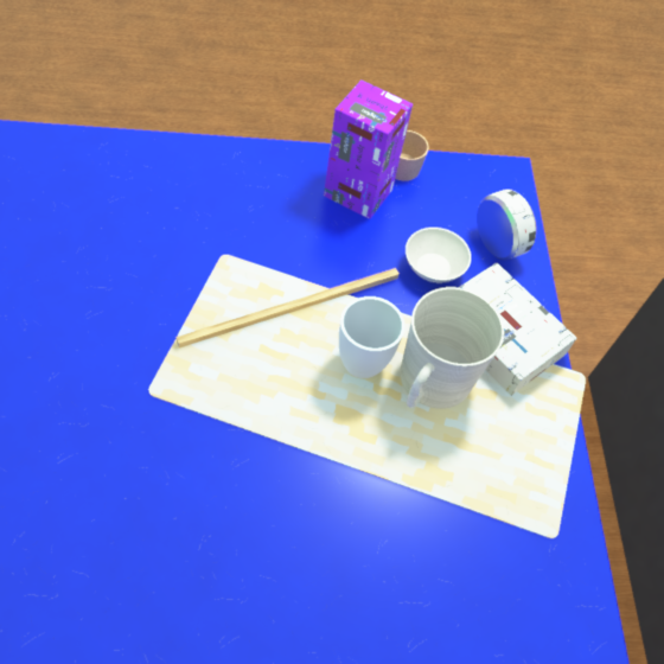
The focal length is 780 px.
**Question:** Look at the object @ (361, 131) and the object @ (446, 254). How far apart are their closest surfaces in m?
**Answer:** 0.07

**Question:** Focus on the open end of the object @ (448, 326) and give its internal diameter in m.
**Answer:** 0.09

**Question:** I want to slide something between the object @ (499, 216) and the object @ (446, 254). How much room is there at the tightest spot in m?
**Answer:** 0.04

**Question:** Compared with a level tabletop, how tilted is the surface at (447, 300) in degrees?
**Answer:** 87

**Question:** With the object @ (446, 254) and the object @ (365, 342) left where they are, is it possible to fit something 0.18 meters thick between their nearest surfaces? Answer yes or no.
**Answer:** No.

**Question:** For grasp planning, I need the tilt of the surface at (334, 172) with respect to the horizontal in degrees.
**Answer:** 90

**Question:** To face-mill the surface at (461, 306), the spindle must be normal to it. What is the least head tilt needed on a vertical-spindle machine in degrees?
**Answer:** 87

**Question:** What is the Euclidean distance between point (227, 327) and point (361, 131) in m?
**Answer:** 0.28

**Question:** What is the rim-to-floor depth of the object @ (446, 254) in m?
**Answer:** 0.03

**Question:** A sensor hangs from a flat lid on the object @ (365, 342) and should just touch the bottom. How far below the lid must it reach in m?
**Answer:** 0.08

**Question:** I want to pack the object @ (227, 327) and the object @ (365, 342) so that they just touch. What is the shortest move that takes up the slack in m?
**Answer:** 0.07

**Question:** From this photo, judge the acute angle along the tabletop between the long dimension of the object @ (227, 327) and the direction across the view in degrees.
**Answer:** 25

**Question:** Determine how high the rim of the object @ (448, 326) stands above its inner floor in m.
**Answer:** 0.10

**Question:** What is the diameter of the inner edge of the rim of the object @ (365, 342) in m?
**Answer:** 0.06

